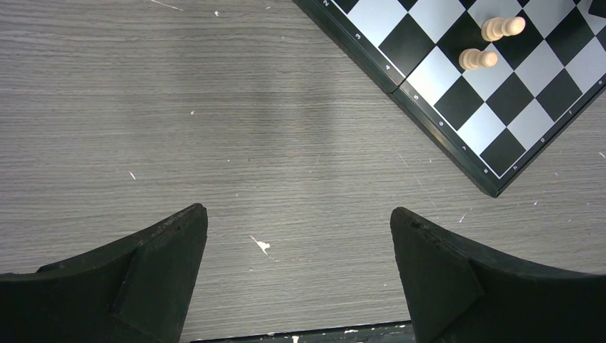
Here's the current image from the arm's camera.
Query: my fingertips and the square black-and-pale-grey checked chessboard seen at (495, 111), less than 40 centimetres apart? Reply YES or NO.
Result: YES.
Query: How far are the gripper fingertips from the pale beige pawn seen at (499, 26)? In centimeters, please.
Result: 19.7 centimetres.
